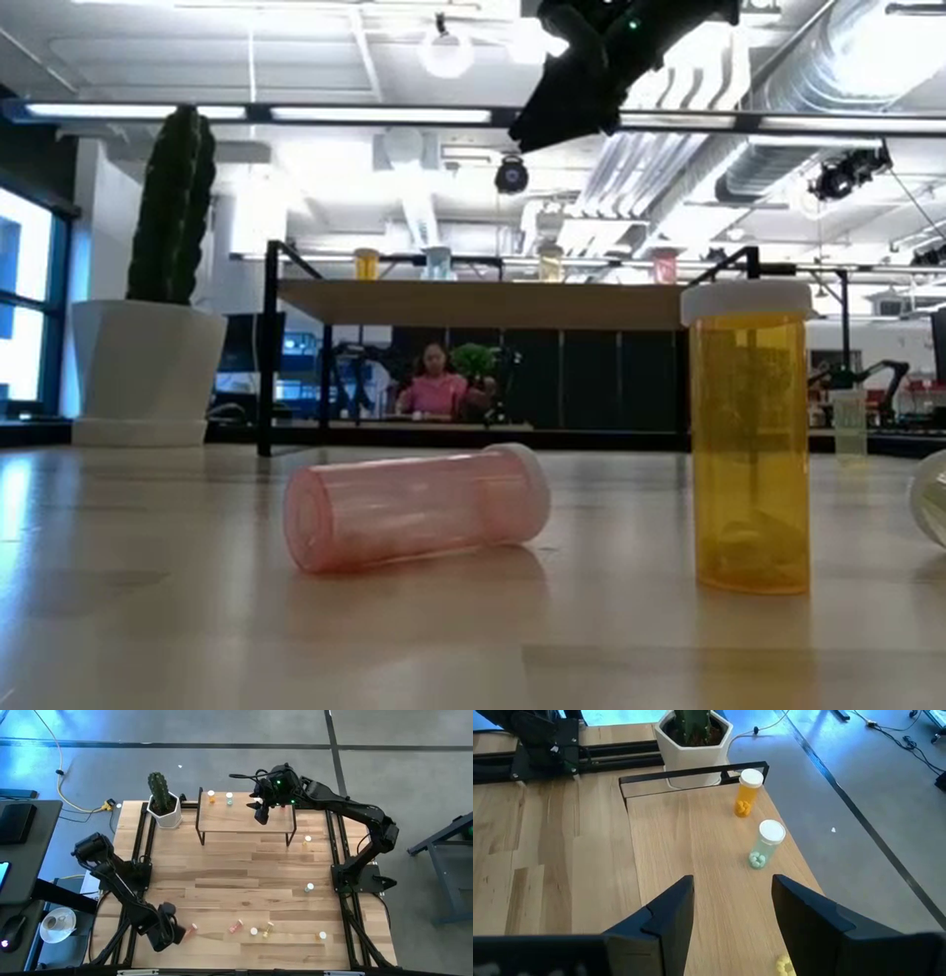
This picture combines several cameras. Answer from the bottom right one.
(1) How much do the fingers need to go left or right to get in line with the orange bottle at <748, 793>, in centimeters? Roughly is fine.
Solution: Right: 3cm
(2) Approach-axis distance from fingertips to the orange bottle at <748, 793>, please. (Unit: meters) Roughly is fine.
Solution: About 0.19m
